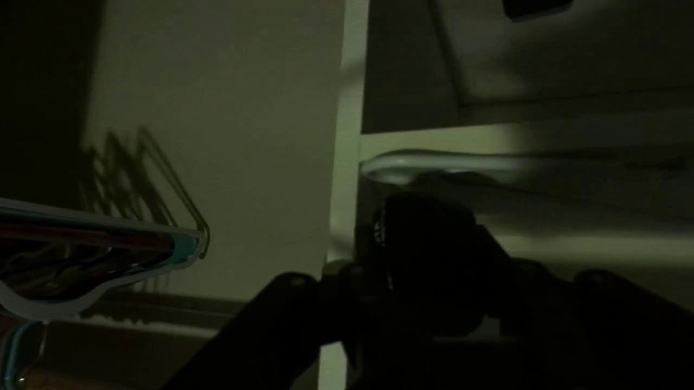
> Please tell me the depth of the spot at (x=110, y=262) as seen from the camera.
67.3 centimeters
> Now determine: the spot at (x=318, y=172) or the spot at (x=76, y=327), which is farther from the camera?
The spot at (x=76, y=327)
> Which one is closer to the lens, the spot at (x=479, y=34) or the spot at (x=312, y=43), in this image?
The spot at (x=479, y=34)
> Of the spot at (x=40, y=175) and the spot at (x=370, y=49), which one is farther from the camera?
The spot at (x=40, y=175)
